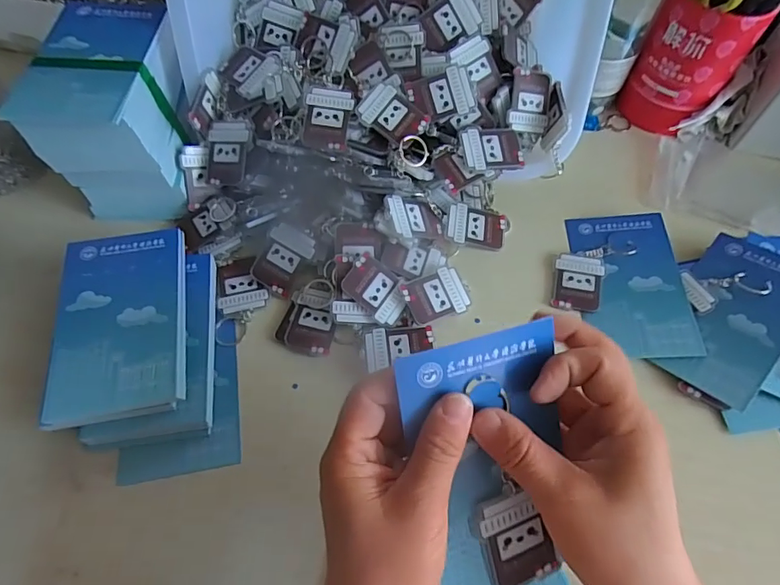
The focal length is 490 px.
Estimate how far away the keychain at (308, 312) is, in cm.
37.5
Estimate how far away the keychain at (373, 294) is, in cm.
37.2
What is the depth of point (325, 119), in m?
0.39
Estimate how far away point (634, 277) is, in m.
0.39
